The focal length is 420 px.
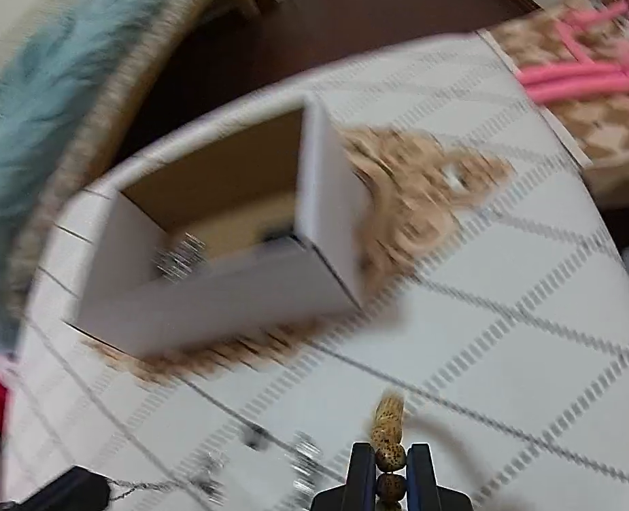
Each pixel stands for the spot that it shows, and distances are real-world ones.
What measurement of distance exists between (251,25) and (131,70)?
127.2 centimetres

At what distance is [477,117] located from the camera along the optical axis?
28.8cm

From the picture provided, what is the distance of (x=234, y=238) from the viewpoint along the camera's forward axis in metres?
0.312

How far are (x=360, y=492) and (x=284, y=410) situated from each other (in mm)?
141

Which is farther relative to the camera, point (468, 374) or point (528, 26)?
point (528, 26)

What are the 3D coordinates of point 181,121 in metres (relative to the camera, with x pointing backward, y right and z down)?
(-1.529, -0.526, -0.535)

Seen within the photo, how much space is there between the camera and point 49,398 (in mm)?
328

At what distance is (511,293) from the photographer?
0.667 feet

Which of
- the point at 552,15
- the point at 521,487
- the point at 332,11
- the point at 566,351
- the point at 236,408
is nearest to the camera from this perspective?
the point at 521,487

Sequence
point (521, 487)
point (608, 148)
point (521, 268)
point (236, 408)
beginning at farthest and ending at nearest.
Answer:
point (608, 148) → point (236, 408) → point (521, 268) → point (521, 487)

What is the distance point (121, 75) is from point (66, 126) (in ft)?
0.863

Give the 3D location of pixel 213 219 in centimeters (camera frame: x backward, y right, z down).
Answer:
(-33.6, -8.3, -3.2)

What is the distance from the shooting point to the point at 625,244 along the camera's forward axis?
0.576 m

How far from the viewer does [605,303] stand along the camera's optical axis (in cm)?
17.7

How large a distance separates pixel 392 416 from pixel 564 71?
0.706 meters

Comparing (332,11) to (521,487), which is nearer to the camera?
(521,487)

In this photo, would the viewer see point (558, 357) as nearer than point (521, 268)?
Yes

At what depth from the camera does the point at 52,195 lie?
0.640 m

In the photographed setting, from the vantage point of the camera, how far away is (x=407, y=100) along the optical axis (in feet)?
1.082

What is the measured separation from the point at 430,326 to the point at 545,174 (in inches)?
5.02

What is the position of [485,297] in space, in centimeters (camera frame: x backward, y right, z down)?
(-20.8, 9.0, 2.0)

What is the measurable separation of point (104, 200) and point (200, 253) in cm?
23.7

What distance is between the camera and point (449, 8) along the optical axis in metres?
1.336
